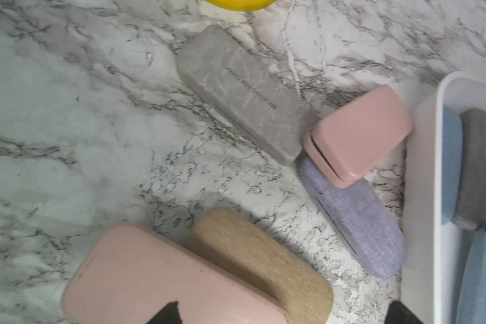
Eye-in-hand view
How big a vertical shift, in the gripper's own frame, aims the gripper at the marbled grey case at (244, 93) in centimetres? Up: 5.2 cm
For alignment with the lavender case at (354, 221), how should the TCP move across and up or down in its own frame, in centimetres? Right: 8.1 cm, down: 6.2 cm
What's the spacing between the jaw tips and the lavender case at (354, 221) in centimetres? 17.5 cm
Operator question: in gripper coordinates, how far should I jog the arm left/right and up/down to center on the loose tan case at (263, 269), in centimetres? Left: 1.4 cm, down: 8.0 cm
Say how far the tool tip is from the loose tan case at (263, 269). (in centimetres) 12.8 cm
